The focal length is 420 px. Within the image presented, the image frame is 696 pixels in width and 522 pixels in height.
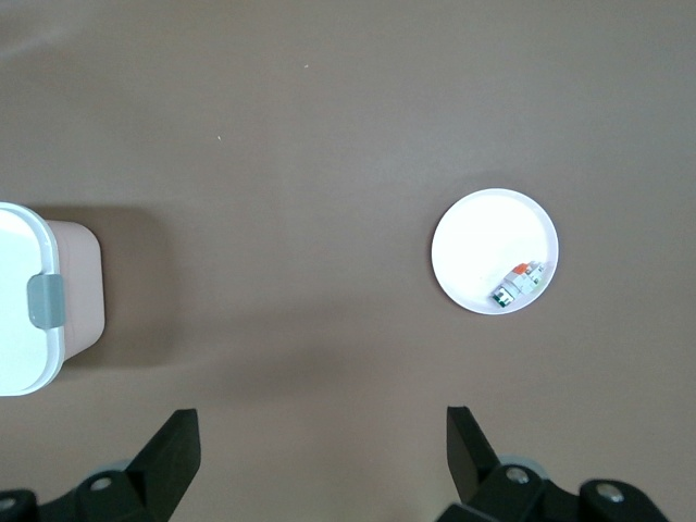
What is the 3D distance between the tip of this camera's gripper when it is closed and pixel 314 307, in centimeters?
48.6

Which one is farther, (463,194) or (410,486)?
(410,486)

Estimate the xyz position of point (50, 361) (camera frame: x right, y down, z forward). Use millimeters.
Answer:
(-367, 121, 510)

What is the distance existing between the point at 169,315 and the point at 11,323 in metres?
0.199

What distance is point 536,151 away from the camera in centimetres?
61.7

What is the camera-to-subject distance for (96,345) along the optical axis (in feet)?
2.181

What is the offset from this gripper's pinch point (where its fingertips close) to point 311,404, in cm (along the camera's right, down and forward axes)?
(-5.0, 16.3, 49.9)

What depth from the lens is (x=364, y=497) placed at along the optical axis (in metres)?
0.674

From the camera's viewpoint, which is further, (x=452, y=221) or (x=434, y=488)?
(x=434, y=488)

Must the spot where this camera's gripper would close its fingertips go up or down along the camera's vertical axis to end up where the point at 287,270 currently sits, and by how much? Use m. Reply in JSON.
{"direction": "up", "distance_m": 0.048}

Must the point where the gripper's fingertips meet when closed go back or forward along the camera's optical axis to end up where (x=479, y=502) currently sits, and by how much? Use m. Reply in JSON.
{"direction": "back", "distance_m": 0.071}

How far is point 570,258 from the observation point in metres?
0.629

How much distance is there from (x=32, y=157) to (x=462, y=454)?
0.766 metres

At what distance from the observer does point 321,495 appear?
676 mm

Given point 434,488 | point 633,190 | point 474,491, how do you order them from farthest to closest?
1. point 434,488
2. point 633,190
3. point 474,491

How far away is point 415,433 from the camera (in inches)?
26.04

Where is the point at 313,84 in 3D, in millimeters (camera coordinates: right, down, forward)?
(-54, -263, 618)

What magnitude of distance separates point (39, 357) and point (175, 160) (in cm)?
31.9

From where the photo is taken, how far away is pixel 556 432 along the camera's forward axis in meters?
0.654

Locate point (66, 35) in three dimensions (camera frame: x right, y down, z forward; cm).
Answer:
(-42.3, -33.9, 62.2)

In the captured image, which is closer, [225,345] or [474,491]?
[474,491]

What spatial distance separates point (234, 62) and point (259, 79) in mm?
45

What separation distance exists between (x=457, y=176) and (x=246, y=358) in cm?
42.6

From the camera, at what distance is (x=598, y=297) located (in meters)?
0.633

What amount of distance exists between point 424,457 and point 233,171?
1.759 ft

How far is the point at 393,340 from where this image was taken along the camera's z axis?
649 millimetres

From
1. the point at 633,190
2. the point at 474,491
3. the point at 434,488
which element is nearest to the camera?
the point at 474,491
